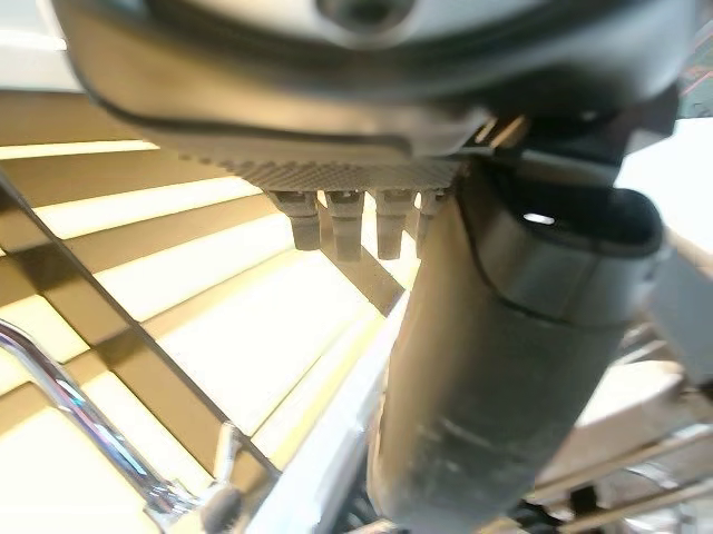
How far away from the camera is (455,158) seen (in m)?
0.066

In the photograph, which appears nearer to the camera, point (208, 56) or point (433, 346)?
point (208, 56)

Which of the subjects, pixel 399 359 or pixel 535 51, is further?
pixel 399 359

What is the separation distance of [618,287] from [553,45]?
0.110ft

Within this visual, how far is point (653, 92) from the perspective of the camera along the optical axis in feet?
0.147

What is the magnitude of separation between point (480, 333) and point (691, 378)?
16.4cm

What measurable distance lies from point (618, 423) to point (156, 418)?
522mm

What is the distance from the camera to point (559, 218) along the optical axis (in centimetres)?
5.3

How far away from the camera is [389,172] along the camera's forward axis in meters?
0.074

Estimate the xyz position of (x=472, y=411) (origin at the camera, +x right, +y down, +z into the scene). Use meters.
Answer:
(0.021, 0.026, 0.068)

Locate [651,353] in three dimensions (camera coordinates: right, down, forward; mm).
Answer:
(167, 42, 200)

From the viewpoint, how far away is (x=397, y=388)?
0.086 metres

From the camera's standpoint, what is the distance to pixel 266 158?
2.62 inches

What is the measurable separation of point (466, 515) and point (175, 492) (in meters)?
0.330

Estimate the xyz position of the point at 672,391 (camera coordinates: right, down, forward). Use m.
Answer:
(0.155, 0.056, 0.172)

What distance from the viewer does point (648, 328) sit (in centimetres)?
20.5

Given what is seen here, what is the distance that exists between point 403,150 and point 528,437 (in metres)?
0.061

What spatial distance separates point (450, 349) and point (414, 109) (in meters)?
0.042

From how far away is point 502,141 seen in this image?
0.054m

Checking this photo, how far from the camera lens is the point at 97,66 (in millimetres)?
44

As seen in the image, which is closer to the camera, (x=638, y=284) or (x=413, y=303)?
(x=638, y=284)
